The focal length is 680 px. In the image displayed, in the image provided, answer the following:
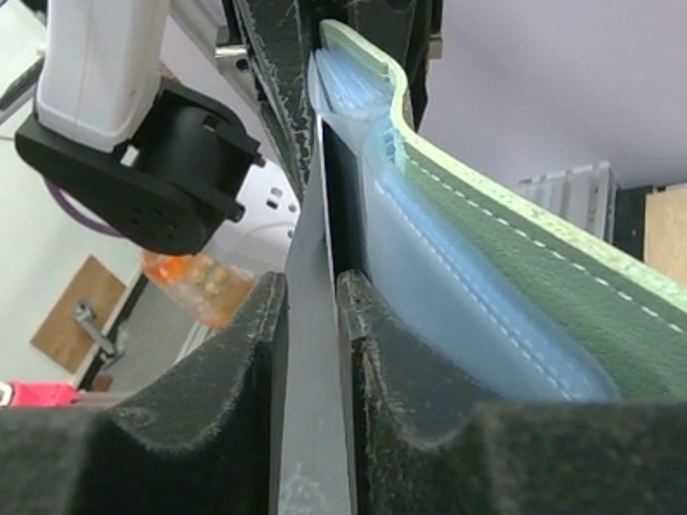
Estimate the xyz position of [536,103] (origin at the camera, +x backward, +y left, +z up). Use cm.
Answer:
(-68.7, -19.6, 15.7)

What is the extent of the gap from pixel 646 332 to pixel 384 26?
4.92 inches

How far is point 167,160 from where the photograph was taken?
0.408 metres

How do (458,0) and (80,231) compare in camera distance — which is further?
(80,231)

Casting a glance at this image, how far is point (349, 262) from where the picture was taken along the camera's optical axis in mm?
144

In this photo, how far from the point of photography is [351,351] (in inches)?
3.93

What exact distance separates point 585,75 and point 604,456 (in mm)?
672

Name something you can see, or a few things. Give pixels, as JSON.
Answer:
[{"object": "thin silvery grey credit card", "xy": [311, 508]}]

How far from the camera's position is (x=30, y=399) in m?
1.064

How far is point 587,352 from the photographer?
9.0 cm

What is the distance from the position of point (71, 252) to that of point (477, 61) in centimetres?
241.4

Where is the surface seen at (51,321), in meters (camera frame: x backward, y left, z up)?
(-2.639, 1.145, -0.250)

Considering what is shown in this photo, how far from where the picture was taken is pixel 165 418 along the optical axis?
0.236 feet

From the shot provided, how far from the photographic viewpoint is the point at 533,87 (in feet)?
2.206

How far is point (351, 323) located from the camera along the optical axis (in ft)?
0.360

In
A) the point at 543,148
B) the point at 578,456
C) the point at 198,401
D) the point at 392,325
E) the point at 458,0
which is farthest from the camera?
the point at 543,148

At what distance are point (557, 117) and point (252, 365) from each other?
66.5 centimetres

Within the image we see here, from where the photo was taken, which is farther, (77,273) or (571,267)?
(77,273)
